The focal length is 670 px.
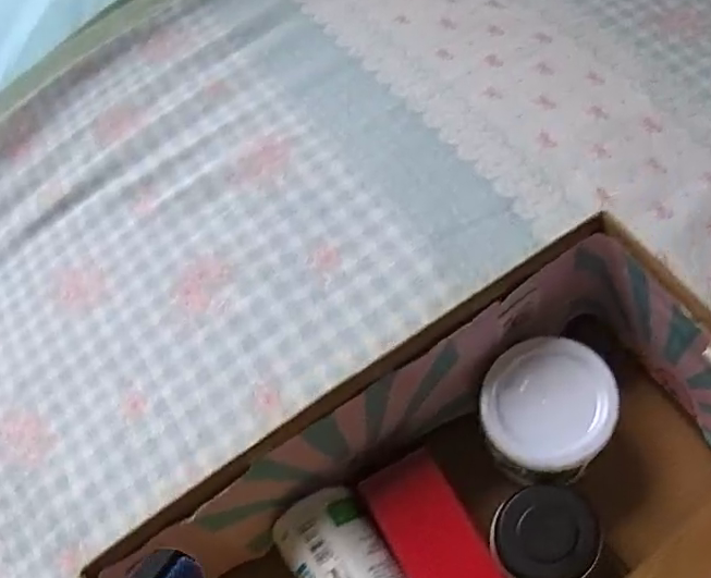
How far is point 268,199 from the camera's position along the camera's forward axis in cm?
47.8

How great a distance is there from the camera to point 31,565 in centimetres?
39.8

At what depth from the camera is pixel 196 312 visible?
0.45 m

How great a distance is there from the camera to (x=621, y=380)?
36.6 centimetres

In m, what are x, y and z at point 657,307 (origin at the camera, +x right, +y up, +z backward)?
(0.152, -0.007, -0.318)

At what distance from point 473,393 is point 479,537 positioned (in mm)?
82

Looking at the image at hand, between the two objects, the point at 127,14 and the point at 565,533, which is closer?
the point at 565,533

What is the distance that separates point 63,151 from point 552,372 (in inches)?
17.73

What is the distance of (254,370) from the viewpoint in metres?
0.42

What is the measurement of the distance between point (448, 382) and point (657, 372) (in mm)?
123

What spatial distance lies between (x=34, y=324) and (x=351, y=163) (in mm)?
268

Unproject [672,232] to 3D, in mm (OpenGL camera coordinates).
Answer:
(203, 42, -405)

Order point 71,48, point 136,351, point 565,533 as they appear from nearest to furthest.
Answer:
point 565,533, point 136,351, point 71,48

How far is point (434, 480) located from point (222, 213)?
0.820 feet

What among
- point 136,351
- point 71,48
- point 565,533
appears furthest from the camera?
point 71,48

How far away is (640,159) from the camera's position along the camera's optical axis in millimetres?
440

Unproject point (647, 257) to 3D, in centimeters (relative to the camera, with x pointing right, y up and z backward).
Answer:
(14.1, 1.8, -30.7)

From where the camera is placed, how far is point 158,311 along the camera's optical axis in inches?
18.05

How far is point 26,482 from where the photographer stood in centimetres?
42.4

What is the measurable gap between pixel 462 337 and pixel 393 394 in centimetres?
4.4

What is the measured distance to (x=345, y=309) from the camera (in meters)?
0.43

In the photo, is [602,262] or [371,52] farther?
[371,52]
